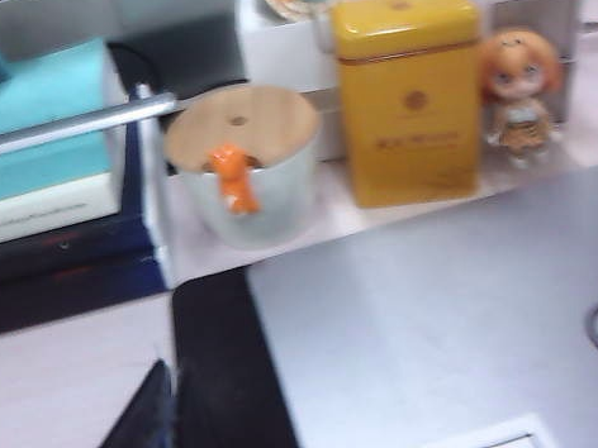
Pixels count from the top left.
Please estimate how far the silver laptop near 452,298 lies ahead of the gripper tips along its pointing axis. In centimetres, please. 15.6
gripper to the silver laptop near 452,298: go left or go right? right
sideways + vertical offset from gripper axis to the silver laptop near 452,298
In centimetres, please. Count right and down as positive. (12.2, 14.6)
